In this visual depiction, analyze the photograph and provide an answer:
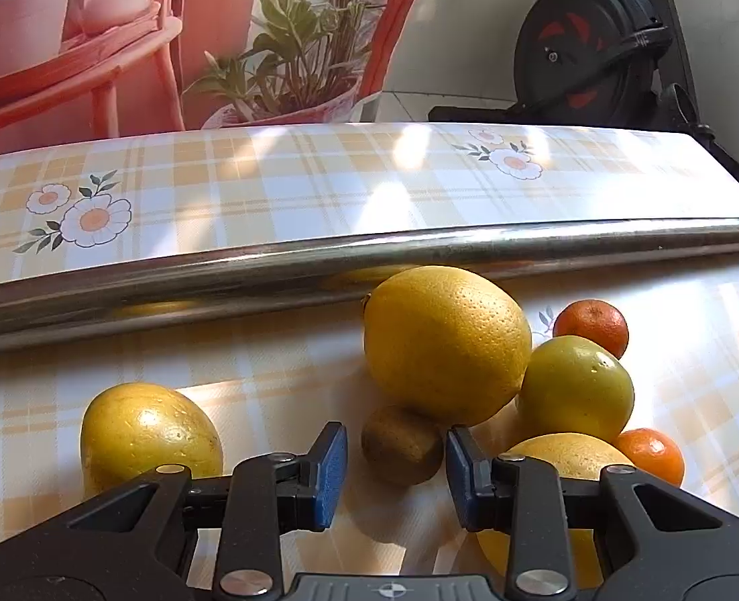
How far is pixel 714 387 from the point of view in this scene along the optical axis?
0.232 metres

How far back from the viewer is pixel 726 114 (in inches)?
37.44

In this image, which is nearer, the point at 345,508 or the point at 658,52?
the point at 345,508

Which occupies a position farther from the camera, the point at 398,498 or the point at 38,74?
the point at 38,74

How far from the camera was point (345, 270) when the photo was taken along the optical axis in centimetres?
20.2

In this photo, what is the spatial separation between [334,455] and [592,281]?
20.2 centimetres

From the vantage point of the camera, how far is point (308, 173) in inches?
11.05

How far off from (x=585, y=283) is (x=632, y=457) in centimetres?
12.2

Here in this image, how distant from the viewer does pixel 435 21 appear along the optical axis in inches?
47.65

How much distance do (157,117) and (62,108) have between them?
14.5 centimetres

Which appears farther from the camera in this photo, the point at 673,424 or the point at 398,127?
the point at 398,127

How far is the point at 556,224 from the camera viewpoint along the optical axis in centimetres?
24.4

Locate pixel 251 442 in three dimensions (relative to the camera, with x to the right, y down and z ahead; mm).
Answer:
(-43, 51, 173)

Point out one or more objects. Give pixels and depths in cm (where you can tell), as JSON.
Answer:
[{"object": "brown kiwi", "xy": [399, 446], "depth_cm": 15.9}, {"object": "checked tablecloth", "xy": [268, 176], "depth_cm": 27.2}, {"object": "tangerine", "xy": [591, 328]}, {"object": "long steel pole", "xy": [268, 271], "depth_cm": 19.2}, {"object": "lone yellow fruit", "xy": [148, 435], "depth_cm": 12.4}]

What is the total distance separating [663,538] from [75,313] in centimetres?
19.3

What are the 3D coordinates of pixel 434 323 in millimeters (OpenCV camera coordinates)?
(21, 8, 167)

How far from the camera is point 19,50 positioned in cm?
33.8

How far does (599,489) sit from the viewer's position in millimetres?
89
